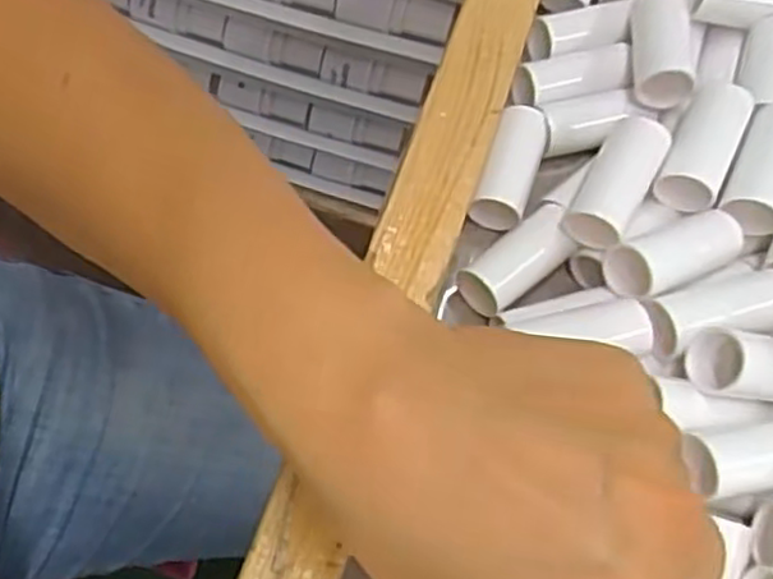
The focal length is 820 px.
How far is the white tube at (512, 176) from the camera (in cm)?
31.4
